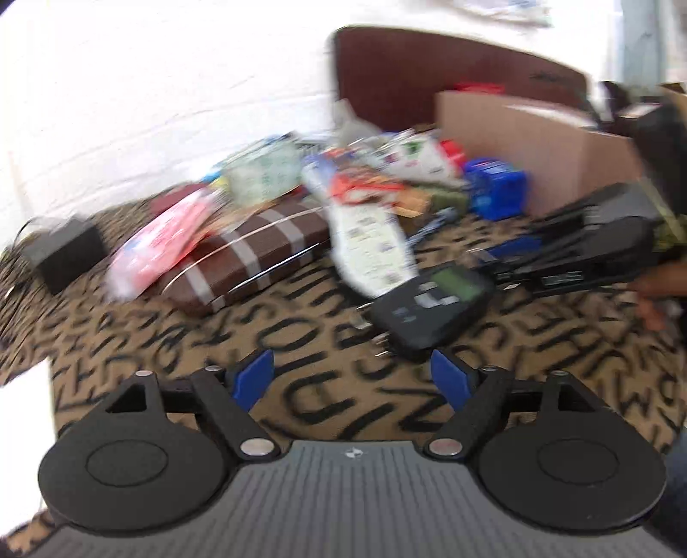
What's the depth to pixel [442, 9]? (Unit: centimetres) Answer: 41.7 centimetres
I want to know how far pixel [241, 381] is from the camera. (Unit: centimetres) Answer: 10.0 centimetres
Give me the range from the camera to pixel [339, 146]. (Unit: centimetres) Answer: 40.0 centimetres
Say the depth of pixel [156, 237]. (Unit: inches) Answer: 7.4 inches
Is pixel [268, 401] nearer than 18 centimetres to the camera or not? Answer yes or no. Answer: yes
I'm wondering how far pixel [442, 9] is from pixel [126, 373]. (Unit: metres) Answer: 0.679 metres
